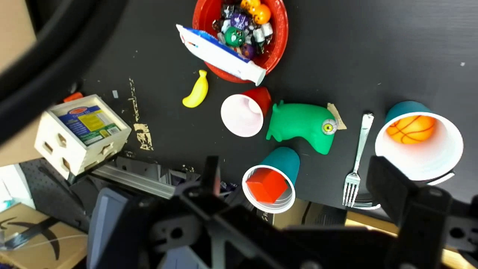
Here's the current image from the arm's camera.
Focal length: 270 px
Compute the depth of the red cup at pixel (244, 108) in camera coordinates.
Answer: 0.501 metres
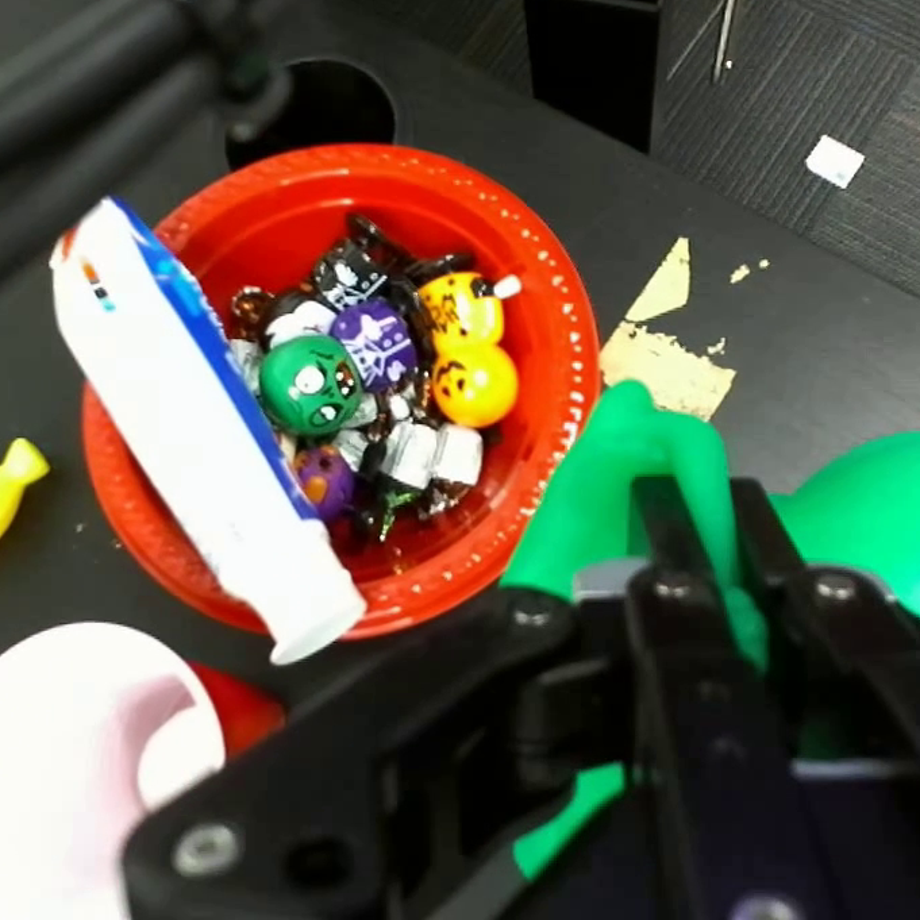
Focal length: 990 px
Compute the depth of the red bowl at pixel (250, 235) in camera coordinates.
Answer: 0.362 metres
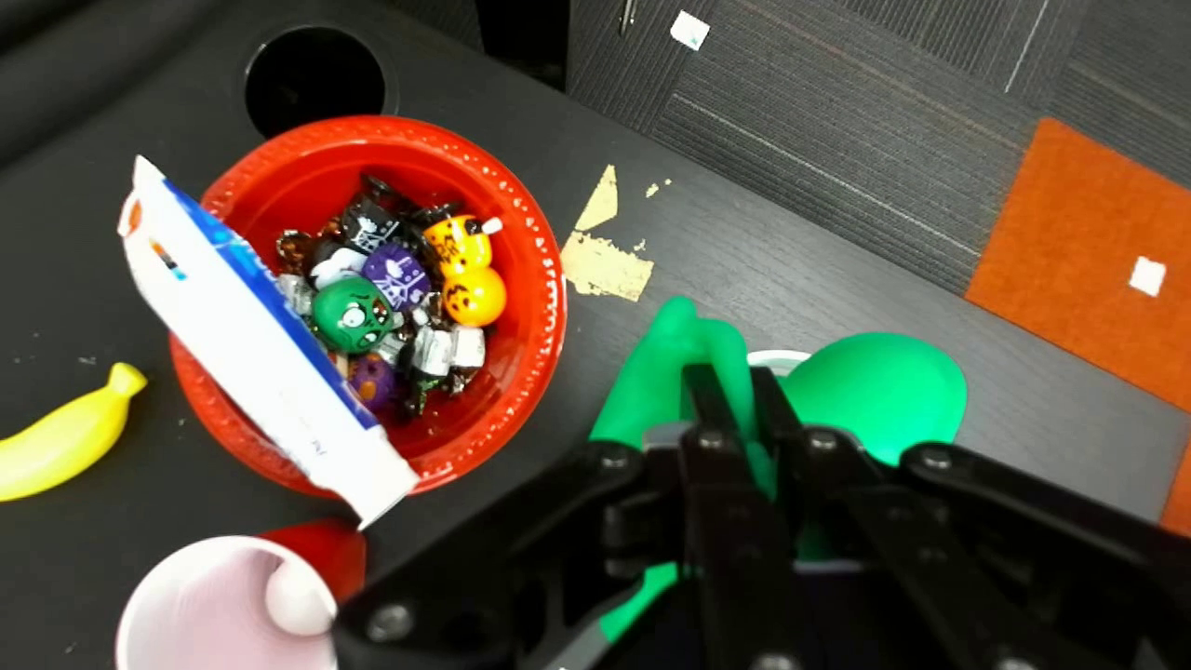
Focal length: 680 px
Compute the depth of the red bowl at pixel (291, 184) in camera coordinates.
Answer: 0.322 metres
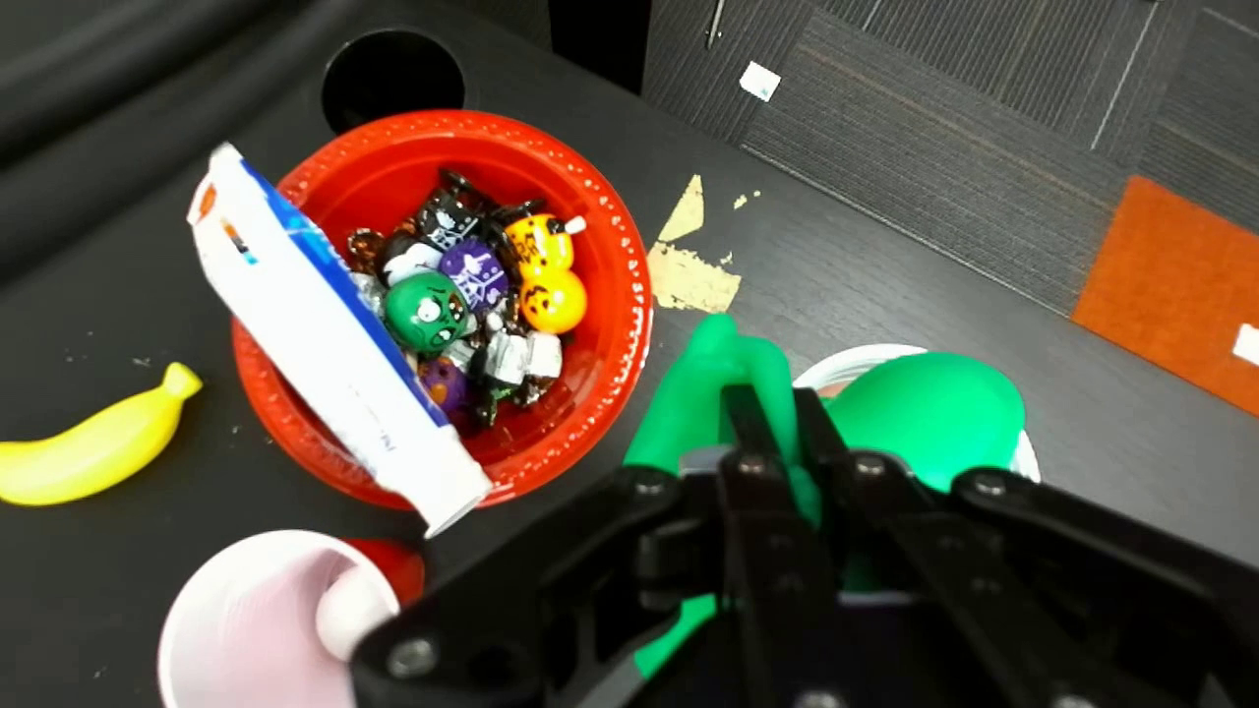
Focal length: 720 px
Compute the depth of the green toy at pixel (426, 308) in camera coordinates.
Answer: 0.292 metres
